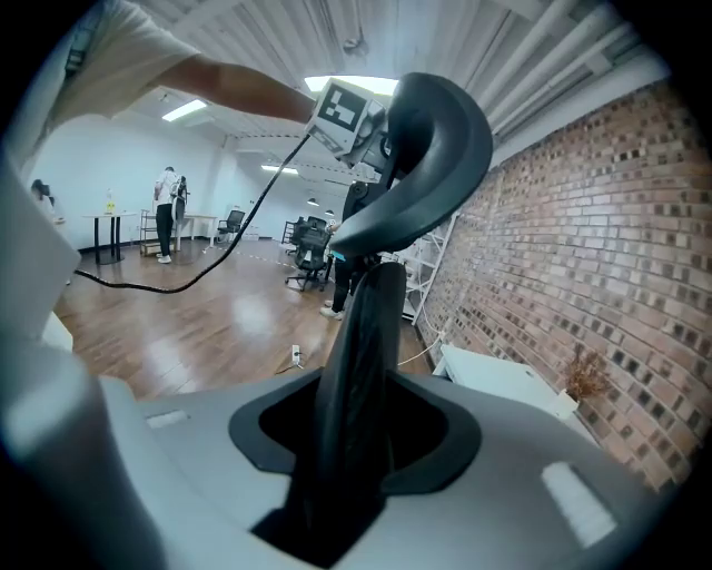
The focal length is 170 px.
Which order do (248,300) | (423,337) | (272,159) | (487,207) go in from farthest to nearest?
(272,159) → (423,337) → (248,300) → (487,207)

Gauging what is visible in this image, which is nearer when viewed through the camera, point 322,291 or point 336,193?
point 322,291

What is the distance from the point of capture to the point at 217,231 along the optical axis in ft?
12.10

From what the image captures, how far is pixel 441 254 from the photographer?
90.88 inches

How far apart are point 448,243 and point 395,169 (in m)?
2.42

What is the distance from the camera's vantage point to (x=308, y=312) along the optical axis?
2.08m

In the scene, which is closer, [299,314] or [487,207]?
[487,207]

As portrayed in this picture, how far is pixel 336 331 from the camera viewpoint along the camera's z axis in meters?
1.89

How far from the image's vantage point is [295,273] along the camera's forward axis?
3.40 m

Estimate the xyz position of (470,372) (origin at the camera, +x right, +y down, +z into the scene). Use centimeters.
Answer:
(39.4, 29.7, 49.4)

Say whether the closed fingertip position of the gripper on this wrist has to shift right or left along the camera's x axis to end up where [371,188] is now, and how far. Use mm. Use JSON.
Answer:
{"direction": "right", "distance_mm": 26}

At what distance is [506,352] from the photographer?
808 millimetres

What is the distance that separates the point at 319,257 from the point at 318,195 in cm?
302.8

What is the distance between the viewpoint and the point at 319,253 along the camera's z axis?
2.62 meters

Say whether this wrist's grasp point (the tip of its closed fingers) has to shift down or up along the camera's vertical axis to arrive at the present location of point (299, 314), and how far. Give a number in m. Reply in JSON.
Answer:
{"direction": "down", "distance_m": 0.265}

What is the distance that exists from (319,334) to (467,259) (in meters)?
1.79

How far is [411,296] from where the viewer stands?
10.720 ft

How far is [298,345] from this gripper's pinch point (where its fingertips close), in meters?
1.53

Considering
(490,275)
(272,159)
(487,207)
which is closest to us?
(490,275)

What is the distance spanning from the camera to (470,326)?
1.28m

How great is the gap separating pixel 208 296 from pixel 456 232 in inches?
128.01

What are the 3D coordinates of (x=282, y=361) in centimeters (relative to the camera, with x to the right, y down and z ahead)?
(-61.6, 58.4, 121.7)

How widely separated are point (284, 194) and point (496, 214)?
208.13 inches

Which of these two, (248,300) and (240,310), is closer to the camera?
(240,310)

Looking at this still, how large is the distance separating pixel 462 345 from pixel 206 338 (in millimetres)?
2173

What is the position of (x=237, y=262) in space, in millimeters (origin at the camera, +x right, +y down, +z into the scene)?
(-2424, -528, 2906)

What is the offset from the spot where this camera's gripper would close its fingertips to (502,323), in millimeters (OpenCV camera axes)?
(990, 186, 823)
